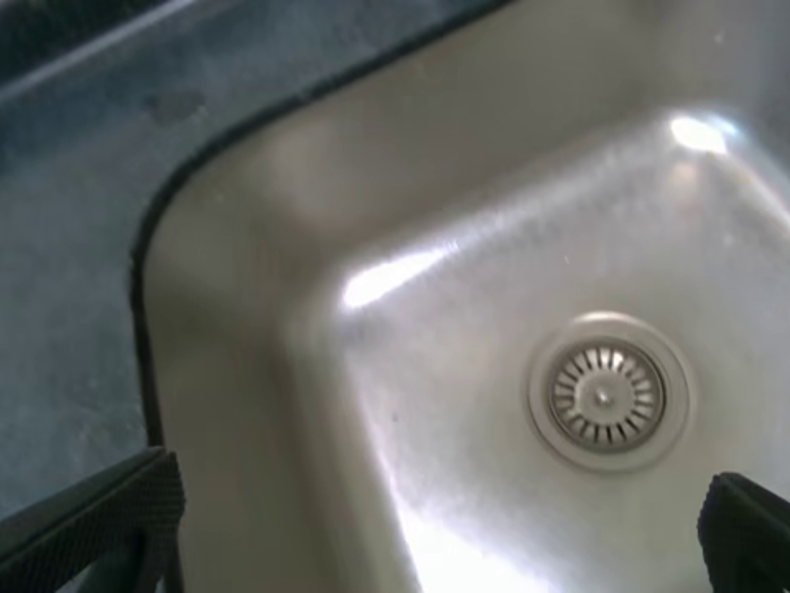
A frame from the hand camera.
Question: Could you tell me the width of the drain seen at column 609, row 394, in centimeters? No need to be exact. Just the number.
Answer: 11

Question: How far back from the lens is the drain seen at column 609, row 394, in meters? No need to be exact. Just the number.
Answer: 0.38

